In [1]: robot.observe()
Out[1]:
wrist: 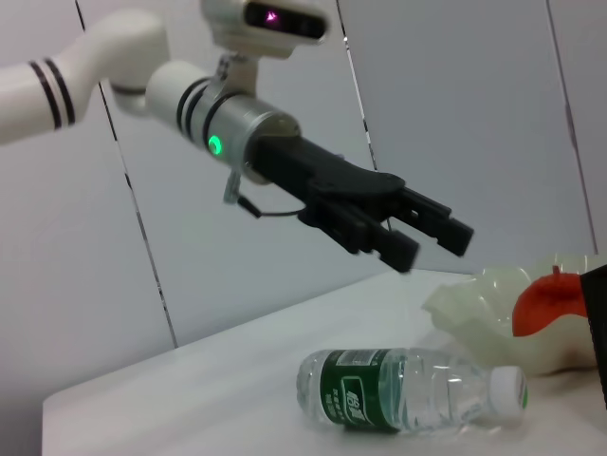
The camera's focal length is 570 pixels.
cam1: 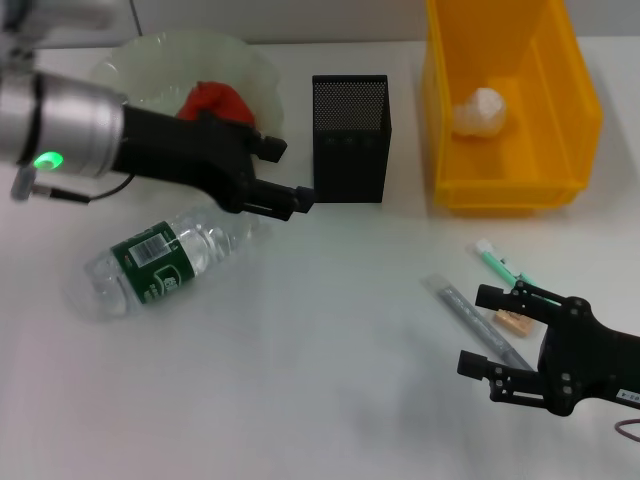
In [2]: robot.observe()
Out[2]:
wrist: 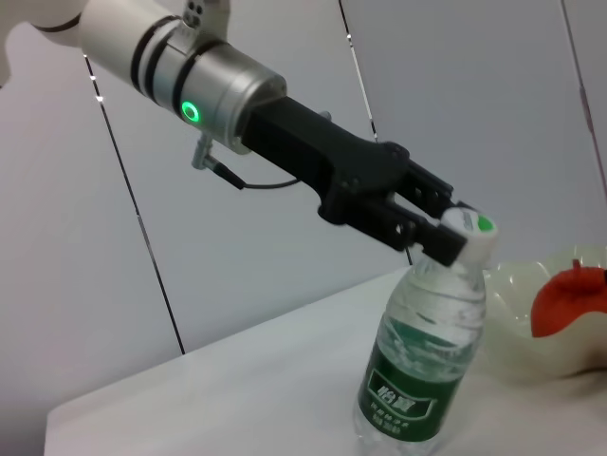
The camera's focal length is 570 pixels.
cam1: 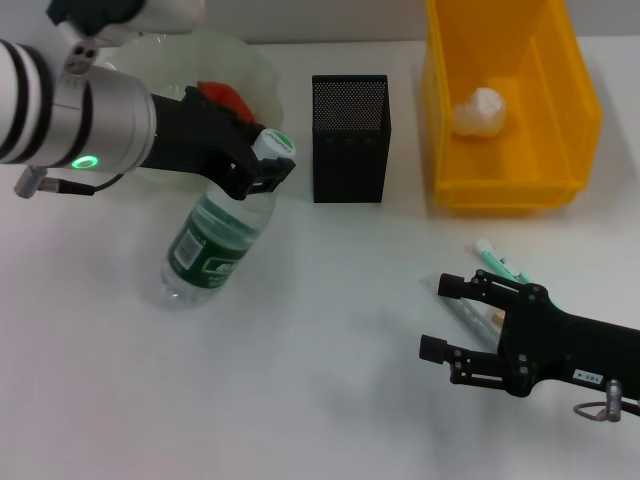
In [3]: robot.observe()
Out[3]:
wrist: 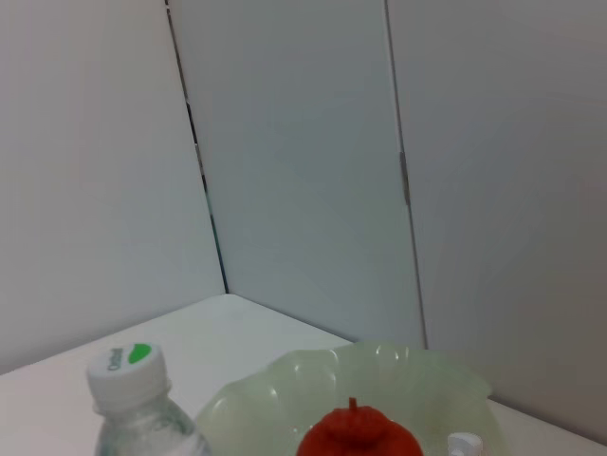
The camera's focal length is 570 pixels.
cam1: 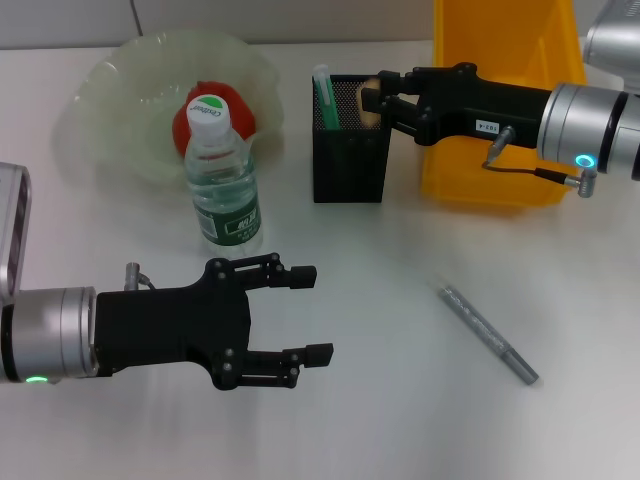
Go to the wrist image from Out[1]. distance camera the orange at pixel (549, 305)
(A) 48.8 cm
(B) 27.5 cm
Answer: (A)
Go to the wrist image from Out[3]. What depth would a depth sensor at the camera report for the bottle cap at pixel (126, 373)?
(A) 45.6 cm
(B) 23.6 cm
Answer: (B)
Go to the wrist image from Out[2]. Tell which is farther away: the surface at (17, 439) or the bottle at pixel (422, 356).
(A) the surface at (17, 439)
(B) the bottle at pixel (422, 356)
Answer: (A)
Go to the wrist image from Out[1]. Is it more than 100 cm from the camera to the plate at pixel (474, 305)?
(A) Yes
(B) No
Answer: (B)
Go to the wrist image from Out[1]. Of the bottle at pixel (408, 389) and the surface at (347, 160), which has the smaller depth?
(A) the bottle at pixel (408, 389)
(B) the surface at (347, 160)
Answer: (A)
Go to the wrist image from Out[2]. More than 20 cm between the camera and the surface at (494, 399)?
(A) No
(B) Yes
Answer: (B)
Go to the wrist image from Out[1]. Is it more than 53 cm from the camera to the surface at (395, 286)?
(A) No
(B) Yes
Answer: (B)
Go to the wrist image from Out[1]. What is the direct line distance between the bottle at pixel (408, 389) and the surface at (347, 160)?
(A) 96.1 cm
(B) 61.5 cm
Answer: (B)
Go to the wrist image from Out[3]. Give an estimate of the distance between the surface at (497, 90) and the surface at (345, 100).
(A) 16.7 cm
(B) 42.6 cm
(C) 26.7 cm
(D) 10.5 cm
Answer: (A)
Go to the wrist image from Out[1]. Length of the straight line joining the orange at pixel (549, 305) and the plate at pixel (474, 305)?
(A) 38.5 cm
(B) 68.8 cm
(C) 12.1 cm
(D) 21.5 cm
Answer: (C)
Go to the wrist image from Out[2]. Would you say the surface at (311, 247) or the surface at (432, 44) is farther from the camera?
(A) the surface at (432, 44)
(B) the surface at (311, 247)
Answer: (B)
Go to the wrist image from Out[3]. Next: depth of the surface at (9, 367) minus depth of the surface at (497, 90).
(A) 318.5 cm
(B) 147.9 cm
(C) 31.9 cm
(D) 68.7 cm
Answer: (C)
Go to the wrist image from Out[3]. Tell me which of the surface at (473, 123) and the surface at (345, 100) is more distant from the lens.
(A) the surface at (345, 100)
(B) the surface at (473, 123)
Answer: (A)
